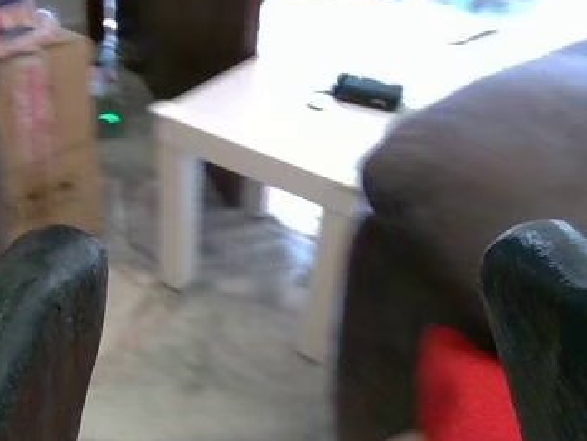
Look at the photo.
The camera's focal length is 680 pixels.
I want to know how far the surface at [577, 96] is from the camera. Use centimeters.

approximately 62.6 centimeters

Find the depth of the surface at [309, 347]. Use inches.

approximately 41.5 inches

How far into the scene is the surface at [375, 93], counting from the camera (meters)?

approximately 1.055 meters

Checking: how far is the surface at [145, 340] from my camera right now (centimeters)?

approximately 104.5 centimeters

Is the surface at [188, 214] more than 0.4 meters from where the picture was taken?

yes

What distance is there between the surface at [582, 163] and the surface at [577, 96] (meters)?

approximately 0.113 meters

